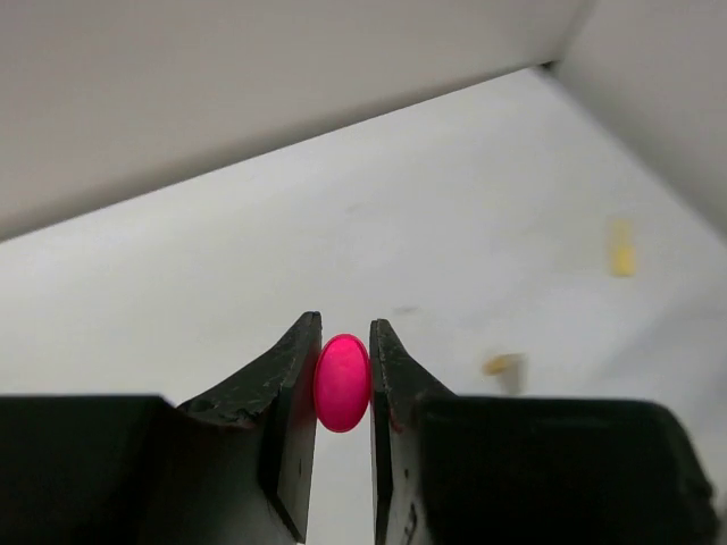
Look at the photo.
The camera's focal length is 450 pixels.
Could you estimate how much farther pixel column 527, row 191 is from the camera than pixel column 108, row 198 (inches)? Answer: 4.4 in
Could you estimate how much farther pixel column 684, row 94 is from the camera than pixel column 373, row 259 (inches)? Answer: 6.9 in
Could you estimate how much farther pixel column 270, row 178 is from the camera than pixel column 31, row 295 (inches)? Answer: 5.0 in
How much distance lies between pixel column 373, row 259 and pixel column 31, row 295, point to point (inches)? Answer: 15.5 in
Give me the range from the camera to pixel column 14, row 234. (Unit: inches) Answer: 21.0 in
